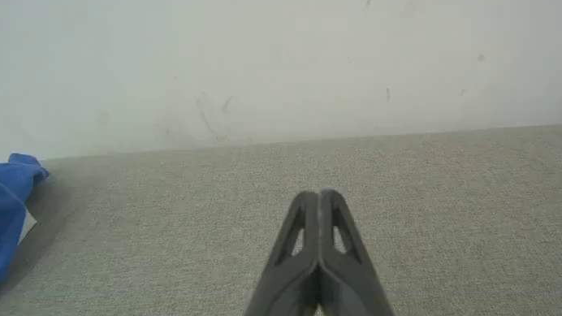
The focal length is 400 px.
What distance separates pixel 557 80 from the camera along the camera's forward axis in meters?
0.513

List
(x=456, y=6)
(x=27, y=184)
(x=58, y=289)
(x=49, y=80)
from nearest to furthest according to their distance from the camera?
(x=58, y=289), (x=27, y=184), (x=456, y=6), (x=49, y=80)

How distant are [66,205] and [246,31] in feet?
0.895

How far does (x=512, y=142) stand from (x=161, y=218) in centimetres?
34.0

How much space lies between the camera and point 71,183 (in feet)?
1.435

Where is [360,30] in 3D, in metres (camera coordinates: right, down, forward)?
(0.100, -0.161, 0.487)

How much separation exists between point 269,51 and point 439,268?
0.348m

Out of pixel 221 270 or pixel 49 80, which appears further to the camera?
pixel 49 80

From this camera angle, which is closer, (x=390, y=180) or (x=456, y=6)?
(x=390, y=180)

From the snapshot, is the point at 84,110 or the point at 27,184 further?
the point at 84,110

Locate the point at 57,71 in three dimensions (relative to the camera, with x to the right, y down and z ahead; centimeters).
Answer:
(-28.4, -11.2, 53.9)

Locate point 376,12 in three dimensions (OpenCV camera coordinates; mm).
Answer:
(117, -179, 471)

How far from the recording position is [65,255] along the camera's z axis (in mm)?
342

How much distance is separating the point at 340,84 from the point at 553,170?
11.31 inches

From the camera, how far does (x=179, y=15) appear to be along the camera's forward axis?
487 millimetres

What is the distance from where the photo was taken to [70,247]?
350 mm

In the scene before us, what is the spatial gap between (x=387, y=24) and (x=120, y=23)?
0.325 m

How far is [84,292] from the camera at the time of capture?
304 millimetres

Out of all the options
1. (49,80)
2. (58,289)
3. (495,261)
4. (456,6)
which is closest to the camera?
(495,261)

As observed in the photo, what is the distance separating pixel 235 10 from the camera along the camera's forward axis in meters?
0.480

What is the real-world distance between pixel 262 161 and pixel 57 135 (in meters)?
0.351

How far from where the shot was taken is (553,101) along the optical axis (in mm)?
534

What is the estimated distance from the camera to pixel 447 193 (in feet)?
1.068
